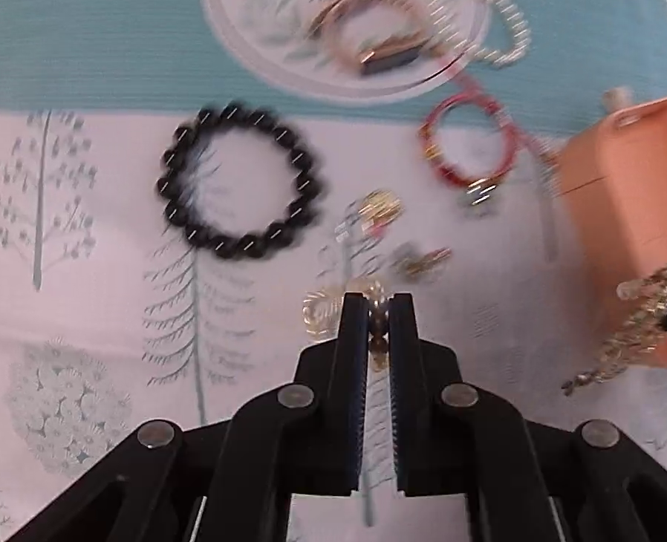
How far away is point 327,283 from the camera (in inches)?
9.32

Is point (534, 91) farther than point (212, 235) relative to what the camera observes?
Yes

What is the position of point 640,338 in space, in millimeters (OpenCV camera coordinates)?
(110, 30, 140)

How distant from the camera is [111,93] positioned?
227mm

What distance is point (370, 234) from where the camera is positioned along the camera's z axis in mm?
241

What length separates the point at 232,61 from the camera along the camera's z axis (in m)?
0.237

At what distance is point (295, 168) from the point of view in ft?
0.779

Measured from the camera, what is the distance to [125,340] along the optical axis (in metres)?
0.221

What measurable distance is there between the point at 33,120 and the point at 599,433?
0.964 ft

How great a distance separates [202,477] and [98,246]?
0.607 ft

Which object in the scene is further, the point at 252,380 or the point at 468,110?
the point at 468,110

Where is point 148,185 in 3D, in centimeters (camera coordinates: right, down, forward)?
(-9.9, -4.2, 22.7)

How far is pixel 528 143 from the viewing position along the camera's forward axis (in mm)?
257

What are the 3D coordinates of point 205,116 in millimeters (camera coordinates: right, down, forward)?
(-70, -80, 227)

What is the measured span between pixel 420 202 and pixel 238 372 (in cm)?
13.4

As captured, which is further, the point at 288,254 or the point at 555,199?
the point at 555,199

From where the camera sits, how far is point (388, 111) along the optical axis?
247 mm

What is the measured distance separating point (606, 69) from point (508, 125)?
0.113m

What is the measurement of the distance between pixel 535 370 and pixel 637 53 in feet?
0.876

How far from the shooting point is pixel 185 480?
2.85 inches

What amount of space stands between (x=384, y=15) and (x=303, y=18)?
5.2 centimetres
